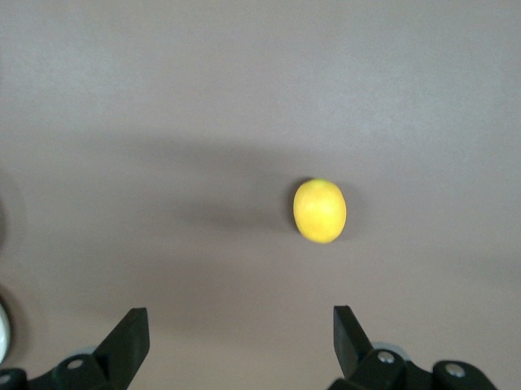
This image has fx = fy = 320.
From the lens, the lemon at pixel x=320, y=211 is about 36cm away.
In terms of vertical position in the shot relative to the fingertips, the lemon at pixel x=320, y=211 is further up.
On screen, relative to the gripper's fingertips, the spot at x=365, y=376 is lower.
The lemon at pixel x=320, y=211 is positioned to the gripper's right.
